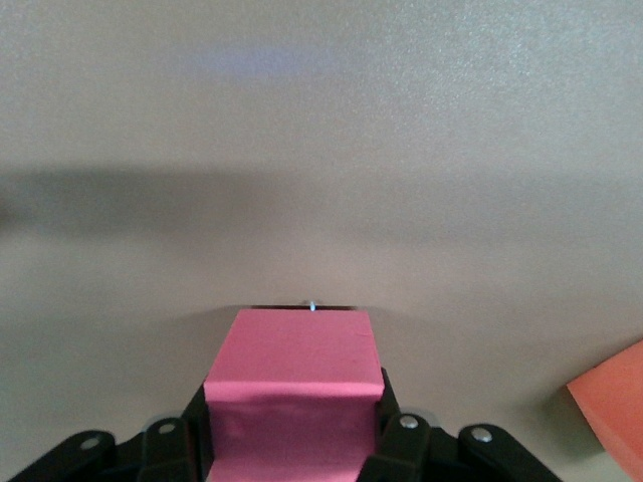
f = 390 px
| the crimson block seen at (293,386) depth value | 122 millimeters. |
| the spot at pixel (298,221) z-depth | 175 millimeters. |
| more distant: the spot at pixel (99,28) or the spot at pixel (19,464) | The spot at pixel (19,464). |
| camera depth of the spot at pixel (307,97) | 160 millimeters. |
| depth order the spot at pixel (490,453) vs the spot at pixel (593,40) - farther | The spot at pixel (593,40). |
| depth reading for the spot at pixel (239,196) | 171 millimeters. |
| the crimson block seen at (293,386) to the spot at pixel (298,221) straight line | 76 millimeters. |
